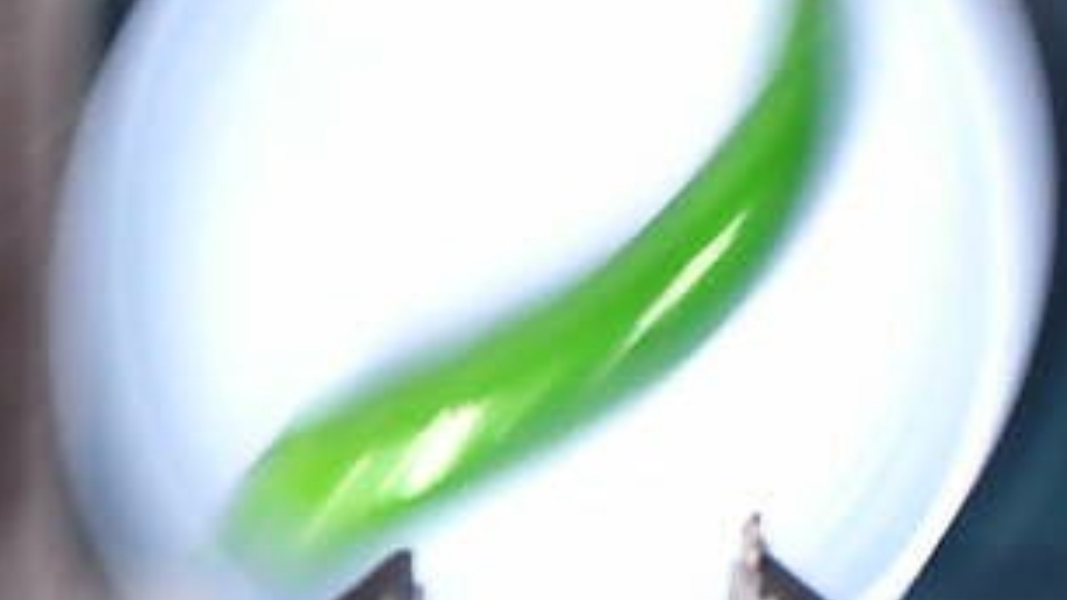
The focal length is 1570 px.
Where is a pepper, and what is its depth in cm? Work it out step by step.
Pixel: (462, 413)
Edges: (288, 582), (841, 55)
Size in pixels = sqrt((841 - 288)^2 + (582 - 55)^2) = 764 px
Real size ≈ 14.9 cm
Distance from the camera = focal length * real size / size in pixels = 1570 * 14.9 / 764 = 30.6 cm
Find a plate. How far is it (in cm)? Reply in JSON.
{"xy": [468, 22], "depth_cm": 32.3}
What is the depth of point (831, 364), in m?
0.282
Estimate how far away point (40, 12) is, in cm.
38.4
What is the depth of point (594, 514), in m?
0.302
